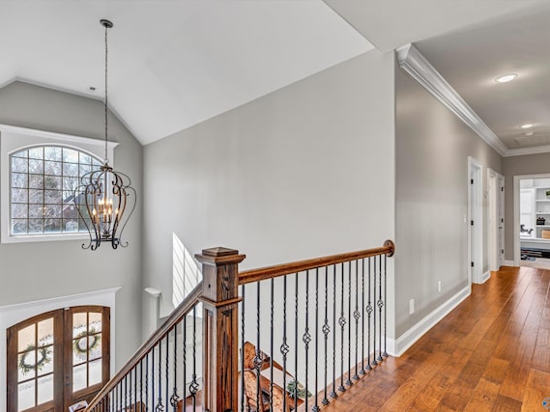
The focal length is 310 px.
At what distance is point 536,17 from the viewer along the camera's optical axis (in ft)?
7.74

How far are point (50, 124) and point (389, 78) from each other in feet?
18.4

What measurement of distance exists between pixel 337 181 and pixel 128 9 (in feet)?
9.74

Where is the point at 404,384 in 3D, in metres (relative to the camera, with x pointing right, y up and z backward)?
(0.92, -1.27, -2.19)

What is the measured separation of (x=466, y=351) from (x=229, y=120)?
3.84 meters

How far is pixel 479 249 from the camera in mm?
4953

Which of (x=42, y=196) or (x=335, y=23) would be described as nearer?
(x=335, y=23)

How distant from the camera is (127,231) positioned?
634 centimetres

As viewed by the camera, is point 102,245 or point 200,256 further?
point 102,245

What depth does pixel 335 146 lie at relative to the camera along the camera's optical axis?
123 inches

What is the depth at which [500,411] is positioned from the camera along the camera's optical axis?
187cm

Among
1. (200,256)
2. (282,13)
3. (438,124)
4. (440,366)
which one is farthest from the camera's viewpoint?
(438,124)

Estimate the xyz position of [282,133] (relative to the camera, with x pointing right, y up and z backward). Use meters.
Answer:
(0.09, 0.87, -3.68)

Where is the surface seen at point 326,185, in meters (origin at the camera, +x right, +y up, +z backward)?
(0.54, 0.21, -3.22)

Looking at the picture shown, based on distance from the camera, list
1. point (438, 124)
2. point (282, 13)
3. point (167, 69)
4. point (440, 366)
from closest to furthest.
1. point (440, 366)
2. point (282, 13)
3. point (438, 124)
4. point (167, 69)

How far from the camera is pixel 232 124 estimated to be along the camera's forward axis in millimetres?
4378

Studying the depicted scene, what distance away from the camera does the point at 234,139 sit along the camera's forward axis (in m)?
4.35

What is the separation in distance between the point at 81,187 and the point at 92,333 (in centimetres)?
278

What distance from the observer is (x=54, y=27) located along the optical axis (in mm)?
3650

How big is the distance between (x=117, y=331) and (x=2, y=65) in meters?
4.85

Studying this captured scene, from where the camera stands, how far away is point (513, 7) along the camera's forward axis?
87.8 inches

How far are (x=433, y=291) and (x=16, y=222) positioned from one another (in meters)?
6.31

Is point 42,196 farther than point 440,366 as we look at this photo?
Yes
